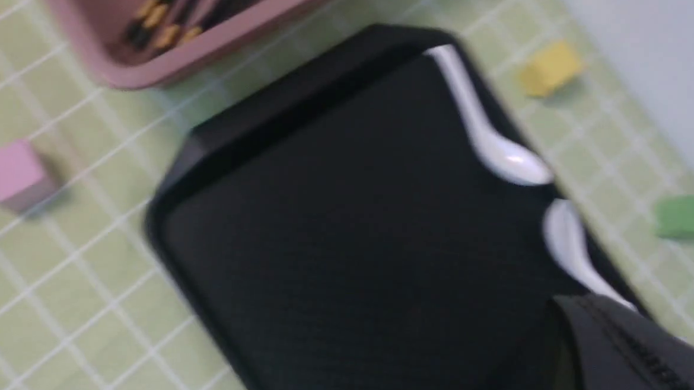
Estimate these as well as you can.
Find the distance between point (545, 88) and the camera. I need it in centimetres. 48.1
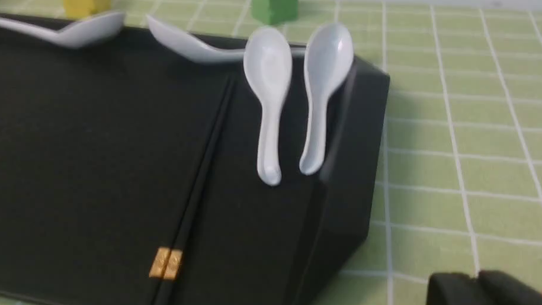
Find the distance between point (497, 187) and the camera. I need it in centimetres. 35.5
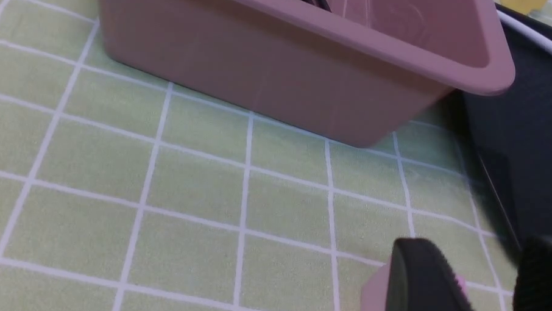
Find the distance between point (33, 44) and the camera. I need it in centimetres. 27.8
